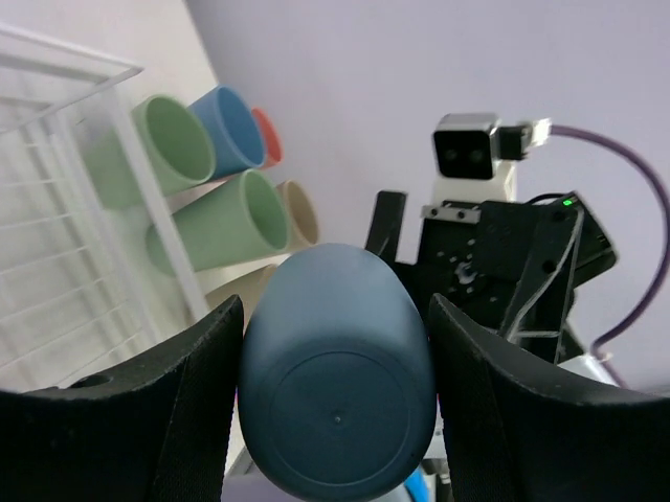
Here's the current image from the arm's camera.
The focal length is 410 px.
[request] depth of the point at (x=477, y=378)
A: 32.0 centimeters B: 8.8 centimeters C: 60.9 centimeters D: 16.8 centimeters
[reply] B
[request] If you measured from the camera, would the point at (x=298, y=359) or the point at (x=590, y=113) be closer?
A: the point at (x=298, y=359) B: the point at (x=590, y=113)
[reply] A
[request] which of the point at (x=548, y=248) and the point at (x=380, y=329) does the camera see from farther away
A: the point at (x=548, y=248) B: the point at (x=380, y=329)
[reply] A
